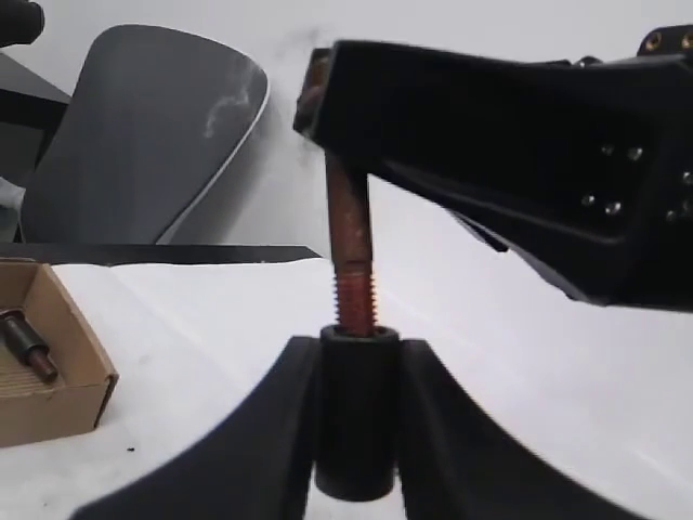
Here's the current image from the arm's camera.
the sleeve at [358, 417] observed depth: 4 inches
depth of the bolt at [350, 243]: 4 inches
